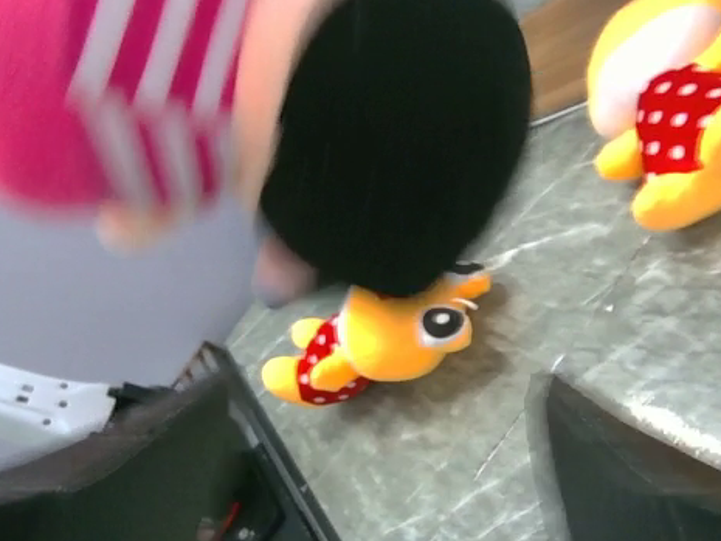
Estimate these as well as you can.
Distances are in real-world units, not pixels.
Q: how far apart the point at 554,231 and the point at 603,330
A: 4.5 inches.
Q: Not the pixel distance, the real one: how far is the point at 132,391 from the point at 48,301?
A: 12.0 inches.
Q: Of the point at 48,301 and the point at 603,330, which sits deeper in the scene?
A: The point at 48,301.
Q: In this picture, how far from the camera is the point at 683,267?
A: 14.7 inches.
